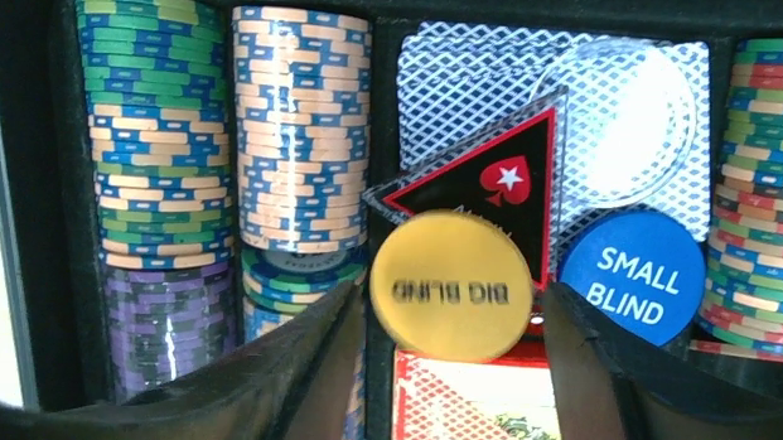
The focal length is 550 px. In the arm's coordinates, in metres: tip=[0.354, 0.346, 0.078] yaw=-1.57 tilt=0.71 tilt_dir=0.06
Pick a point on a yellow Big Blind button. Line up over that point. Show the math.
Yellow Big Blind button: pixel (452, 281)
Where the gripper would land: (455, 287)
Gap right in the picture ≈ -0.001 m
Gap up in the picture ≈ 0.002 m
Picture right, in the arm's axes = (cos(yaw), sin(yaw)) = (cos(-1.57), sin(-1.57)) = (0.001, -1.000)
Picture up, in the arm's axes = (-sin(yaw), cos(yaw)) = (1.000, 0.001)
Move = gap right * picture right + gap up * picture up = -0.001 * (0.001, -1.000) + 0.002 * (1.000, 0.001) = (0.002, 0.001) m
Goal = tip + move = (0.354, 0.346) + (0.002, 0.001) = (0.356, 0.347) m
Distance to move = sqrt(0.002^2 + 0.001^2) = 0.002 m
Lined up before the move (within 0.02 m)? 0.002 < 0.02, so yes
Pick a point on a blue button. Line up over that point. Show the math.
Blue button: pixel (634, 267)
Where the gripper would land: (455, 287)
Gap right in the picture ≈ 0.055 m
Gap up in the picture ≈ 0.001 m
Picture right, in the arm's axes = (cos(yaw), sin(yaw)) = (cos(-1.57), sin(-1.57)) = (0.001, -1.000)
Picture up, in the arm's axes = (-sin(yaw), cos(yaw)) = (1.000, 0.001)
Move = gap right * picture right + gap up * picture up = 0.055 * (0.001, -1.000) + 0.001 * (1.000, 0.001) = (0.001, -0.055) m
Goal = tip + move = (0.354, 0.346) + (0.001, -0.055) = (0.355, 0.291) m
Distance to move = sqrt(0.001^2 + (-0.055)^2) = 0.055 m
Lined up before the move (within 0.02 m)? 0.055 >= 0.02, so no
